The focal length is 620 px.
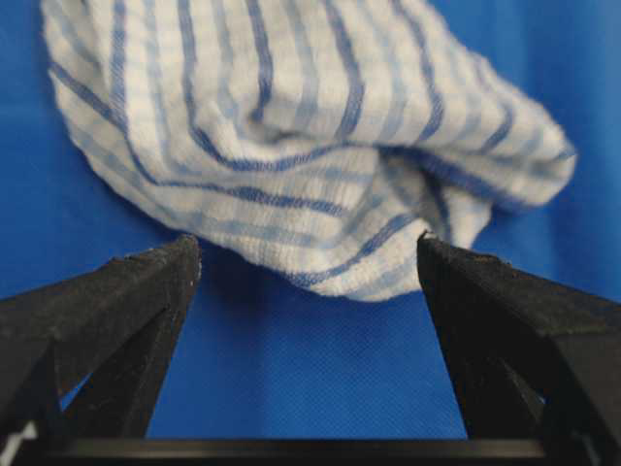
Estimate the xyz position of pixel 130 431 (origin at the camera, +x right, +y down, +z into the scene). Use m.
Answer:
(-0.034, 0.041, 0.124)

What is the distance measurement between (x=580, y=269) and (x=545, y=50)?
0.098 meters

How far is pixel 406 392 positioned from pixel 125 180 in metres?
0.128

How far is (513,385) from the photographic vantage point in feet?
0.408

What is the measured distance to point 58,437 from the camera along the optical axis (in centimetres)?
9.3

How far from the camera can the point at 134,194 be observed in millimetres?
230

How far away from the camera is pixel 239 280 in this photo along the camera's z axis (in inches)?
8.97

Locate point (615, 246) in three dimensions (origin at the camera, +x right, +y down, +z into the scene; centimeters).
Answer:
(11.9, 0.7, 23.1)

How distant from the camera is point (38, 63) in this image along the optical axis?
26.4 cm

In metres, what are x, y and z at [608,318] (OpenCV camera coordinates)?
(0.049, 0.014, 0.097)

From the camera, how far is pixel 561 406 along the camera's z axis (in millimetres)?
88

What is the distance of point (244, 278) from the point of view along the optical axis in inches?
8.97

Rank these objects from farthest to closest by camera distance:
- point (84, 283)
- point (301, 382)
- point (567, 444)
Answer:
point (301, 382), point (84, 283), point (567, 444)

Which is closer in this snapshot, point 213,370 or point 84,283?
point 84,283

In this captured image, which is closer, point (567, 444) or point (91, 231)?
point (567, 444)

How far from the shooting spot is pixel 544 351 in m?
0.091

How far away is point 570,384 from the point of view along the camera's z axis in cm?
8.7

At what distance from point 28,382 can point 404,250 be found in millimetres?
146

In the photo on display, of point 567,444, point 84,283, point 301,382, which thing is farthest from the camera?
point 301,382

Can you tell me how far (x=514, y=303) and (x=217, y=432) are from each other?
5.23 inches

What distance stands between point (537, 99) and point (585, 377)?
0.193 metres

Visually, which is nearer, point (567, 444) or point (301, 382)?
point (567, 444)

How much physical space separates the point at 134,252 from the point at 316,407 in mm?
88
